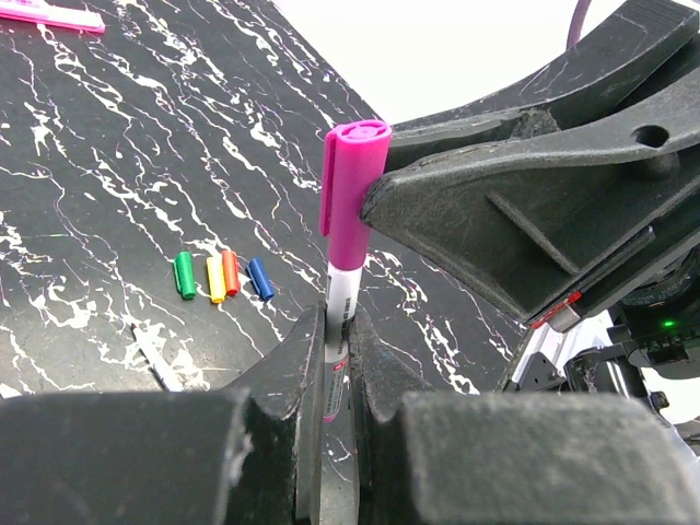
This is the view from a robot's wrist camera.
From this vantage point, how far off is the spot at (183, 404) in cm? Format: JSON
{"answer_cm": 3.4}
What's the z-distance of the spot at (406, 196) from the camera in cm? Format: JSON
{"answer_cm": 10.0}
Please report the distance between the lens and the spot at (487, 364). [cm] Format: JSON
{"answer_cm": 51.0}
Depth to the spot at (663, 31), please. [cm] Format: JSON
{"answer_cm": 12.7}
farther from camera: the spot at (322, 130) or the spot at (23, 280)? Format: JSON
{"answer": "spot at (322, 130)"}
How far from the camera would you say the spot at (590, 97) is in cm? Format: JSON
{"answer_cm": 12.9}
How much distance lies between the spot at (23, 280) and the spot at (487, 364), point to point in cm? Format: JSON
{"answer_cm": 46.6}
Distance, the spot at (663, 31) to the spot at (183, 404) in cm? Format: JSON
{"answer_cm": 16.4}
